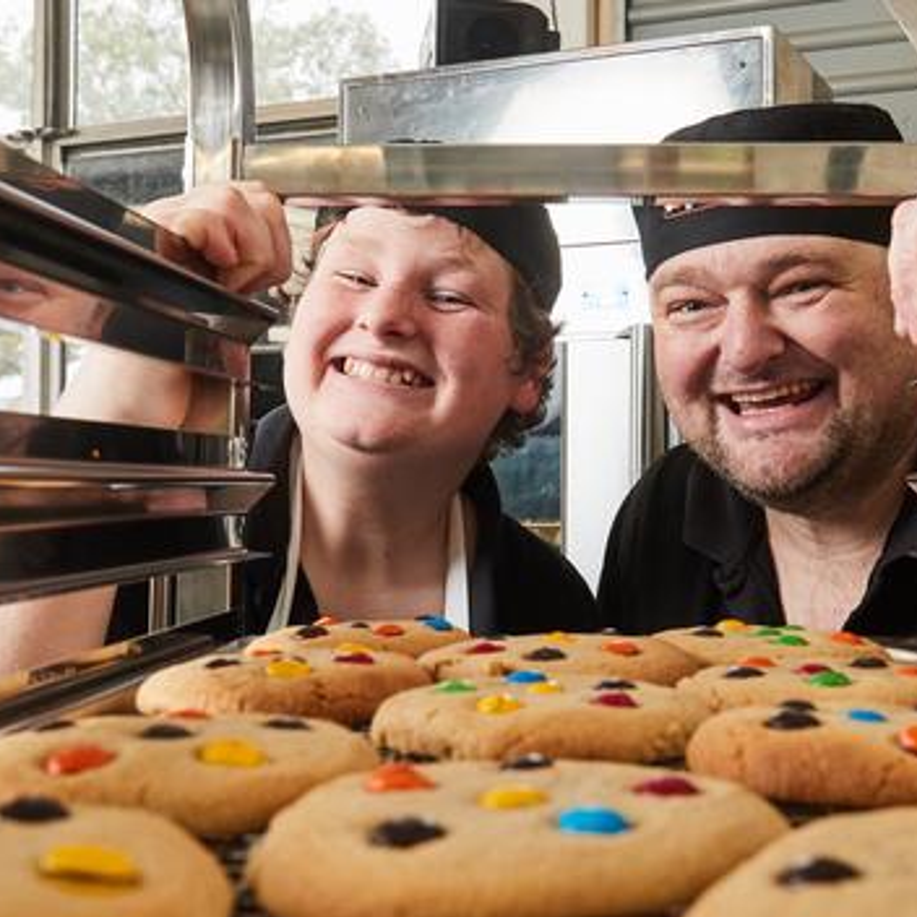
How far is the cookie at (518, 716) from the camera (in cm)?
26.3
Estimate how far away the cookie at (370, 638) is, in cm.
36.4
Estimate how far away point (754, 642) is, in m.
0.37
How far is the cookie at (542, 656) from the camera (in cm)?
33.9
